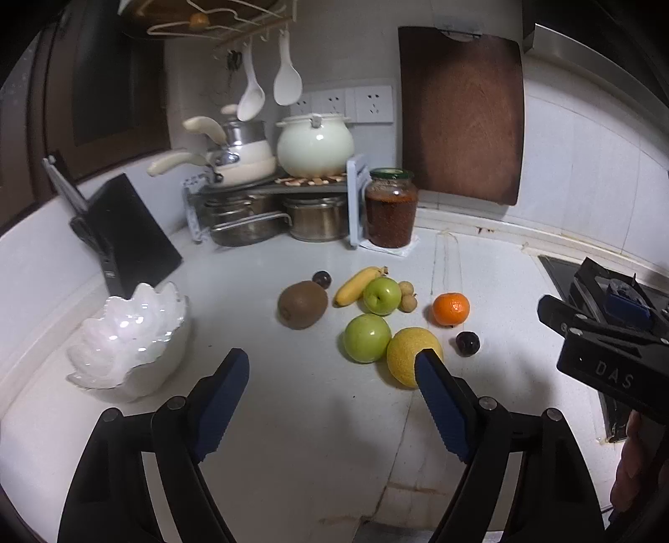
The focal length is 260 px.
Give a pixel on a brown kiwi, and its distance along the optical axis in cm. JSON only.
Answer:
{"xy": [302, 304], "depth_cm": 29.5}

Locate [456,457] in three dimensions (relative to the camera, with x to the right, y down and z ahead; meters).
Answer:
(0.106, 0.148, 0.162)

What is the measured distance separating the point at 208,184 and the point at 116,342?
0.381 meters

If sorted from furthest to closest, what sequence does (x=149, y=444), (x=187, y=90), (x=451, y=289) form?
(x=187, y=90) → (x=451, y=289) → (x=149, y=444)

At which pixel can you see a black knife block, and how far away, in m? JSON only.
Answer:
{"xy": [126, 247], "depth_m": 0.341}

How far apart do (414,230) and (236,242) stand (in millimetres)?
404

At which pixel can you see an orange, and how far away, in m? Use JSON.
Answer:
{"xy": [450, 308], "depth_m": 0.280}

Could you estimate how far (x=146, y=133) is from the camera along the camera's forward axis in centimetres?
44.2

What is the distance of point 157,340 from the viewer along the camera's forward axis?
29.1cm

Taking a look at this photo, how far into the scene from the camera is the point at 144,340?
0.289 meters

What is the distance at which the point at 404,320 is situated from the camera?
316mm

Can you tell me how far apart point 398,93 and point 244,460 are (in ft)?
2.147

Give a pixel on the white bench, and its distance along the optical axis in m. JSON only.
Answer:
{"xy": [293, 439], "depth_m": 0.194}

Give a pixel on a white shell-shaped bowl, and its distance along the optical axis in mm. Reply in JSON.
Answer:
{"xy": [130, 338], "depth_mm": 283}

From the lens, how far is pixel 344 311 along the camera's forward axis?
1.117 feet

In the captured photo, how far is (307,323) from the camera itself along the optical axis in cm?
30.9

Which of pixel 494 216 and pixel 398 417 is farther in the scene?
pixel 494 216

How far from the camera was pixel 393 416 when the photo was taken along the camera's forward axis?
0.209m

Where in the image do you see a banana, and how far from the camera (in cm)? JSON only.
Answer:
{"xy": [358, 285], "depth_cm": 34.7}

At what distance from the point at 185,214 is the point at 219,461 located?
0.592 meters

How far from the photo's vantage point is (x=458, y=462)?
0.158 metres

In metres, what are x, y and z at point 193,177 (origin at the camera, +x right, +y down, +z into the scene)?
(-0.324, -0.249, 0.503)
